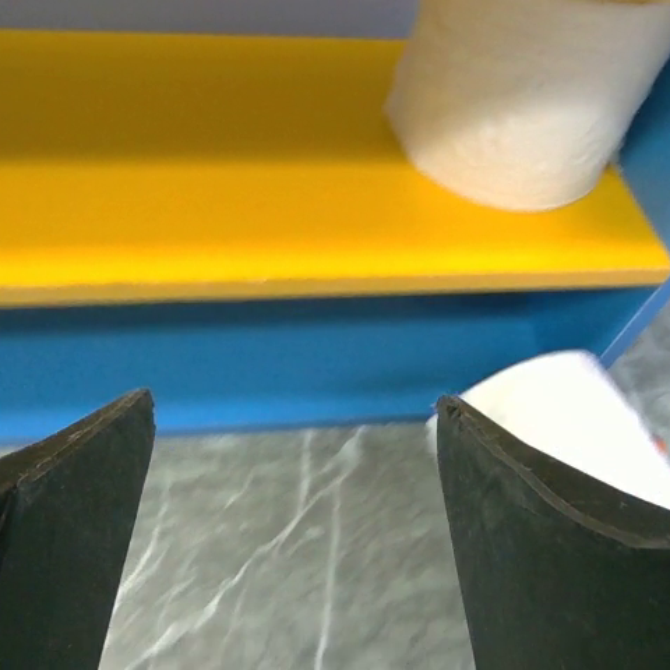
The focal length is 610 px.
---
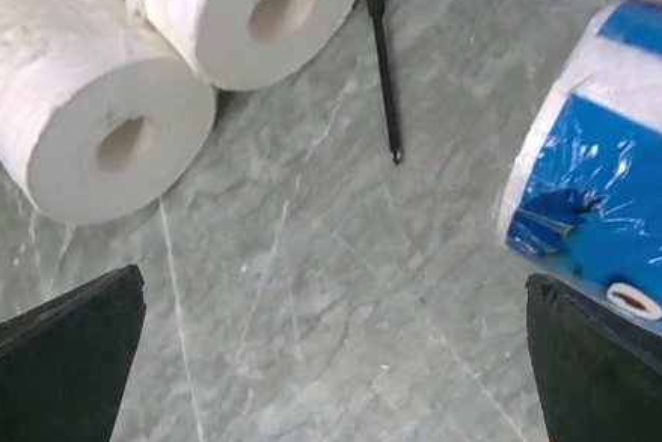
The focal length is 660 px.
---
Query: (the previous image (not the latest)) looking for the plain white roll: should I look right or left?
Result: Right.
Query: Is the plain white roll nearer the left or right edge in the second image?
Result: Left.
